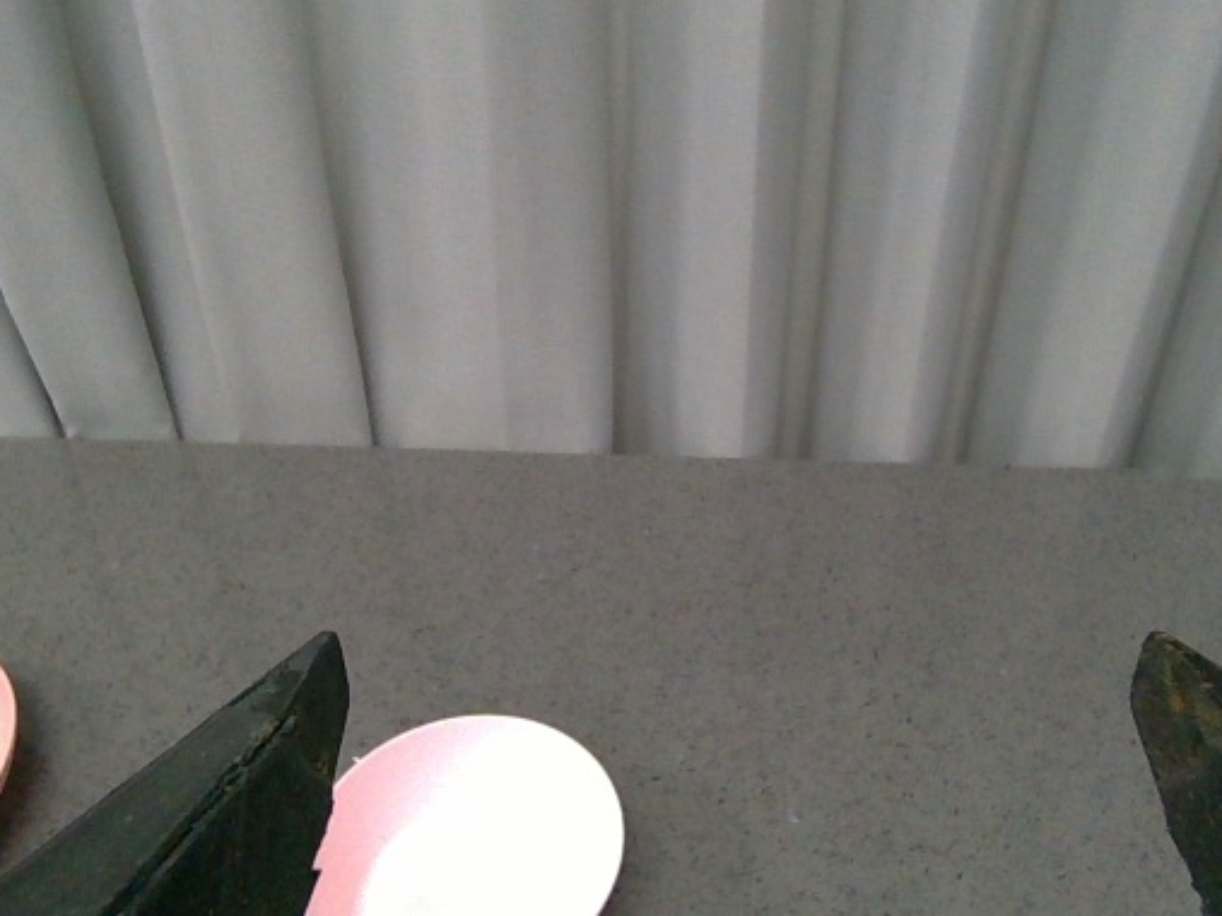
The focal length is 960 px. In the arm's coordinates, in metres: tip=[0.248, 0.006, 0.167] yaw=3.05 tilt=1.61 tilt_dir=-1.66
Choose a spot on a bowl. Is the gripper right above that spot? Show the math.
Bowl: at (473, 849)
Spot straight below the gripper: below the image
Error right in the image ≈ -0.086 m
Error up in the image ≈ 0.204 m
Image right, in the arm's axes = (cos(yaw), sin(yaw)) = (cos(3.05), sin(3.05)) = (-0.996, 0.091)
Image up, in the arm's axes = (-sin(yaw), cos(yaw)) = (-0.091, -0.996)
Move = error right · image right + error up · image up = -0.086 · (-0.996, 0.091) + 0.204 · (-0.091, -0.996) = (0.067, -0.211) m
New position = tip + move = (0.248, 0.006) + (0.067, -0.211) = (0.315, -0.205) m
Length of the move = √(0.067² + (-0.211)²) = 0.221 m
Lined up (within 0.02 m)? 0.221 ≥ 0.02, so no
